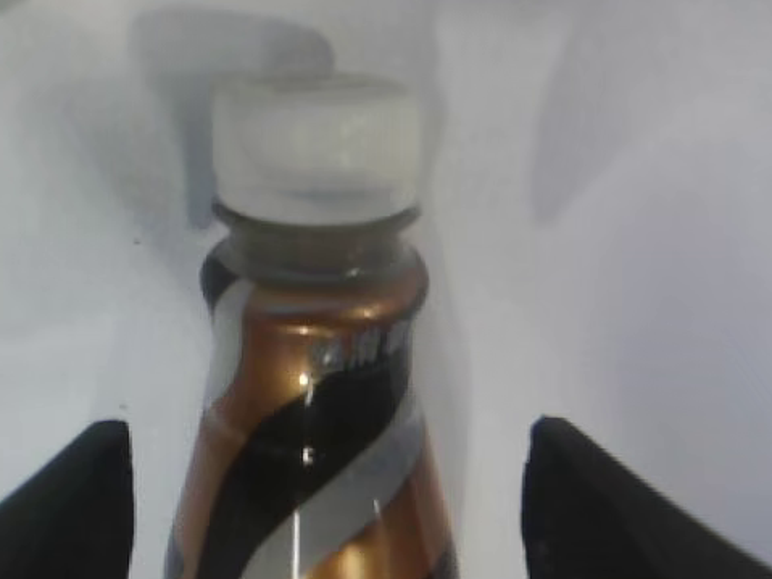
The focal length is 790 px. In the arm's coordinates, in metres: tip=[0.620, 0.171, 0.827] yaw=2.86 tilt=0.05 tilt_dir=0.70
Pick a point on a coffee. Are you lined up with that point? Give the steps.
Coffee: pixel (313, 518)
Spot straight below the gripper: (328, 476)
Error right in the picture ≈ -0.002 m
Error up in the picture ≈ -0.005 m
Picture right, in the arm's axes = (cos(yaw), sin(yaw)) = (cos(2.86), sin(2.86)) = (-0.961, 0.278)
Picture up, in the arm's axes = (-sin(yaw), cos(yaw)) = (-0.278, -0.961)
Move = error right × picture right + error up × picture up = -0.002 × (-0.961, 0.278) + (-0.005) × (-0.278, -0.961) = (0.003, 0.004) m
New position = tip + move = (0.620, 0.171) + (0.003, 0.004) = (0.623, 0.175) m
Distance to move = √(0.003² + 0.004²) = 0.005 m
Lined up (within 0.02 m)? 0.005 < 0.02, so yes
